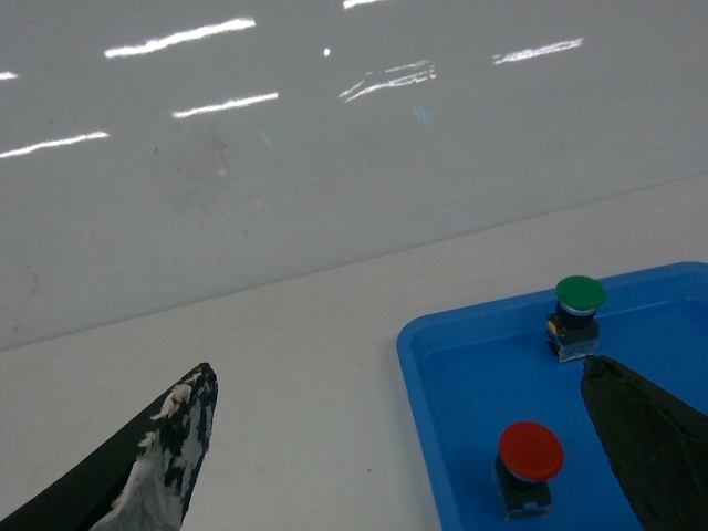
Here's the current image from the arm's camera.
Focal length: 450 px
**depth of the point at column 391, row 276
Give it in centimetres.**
53.1cm

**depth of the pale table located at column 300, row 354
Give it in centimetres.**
45.9cm

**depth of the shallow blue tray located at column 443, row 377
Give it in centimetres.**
40.4cm

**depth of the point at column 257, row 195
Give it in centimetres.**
53.6cm

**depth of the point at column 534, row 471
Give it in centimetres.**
26.3cm

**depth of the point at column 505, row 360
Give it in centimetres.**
40.7cm

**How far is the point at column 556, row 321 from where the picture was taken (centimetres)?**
38.2cm

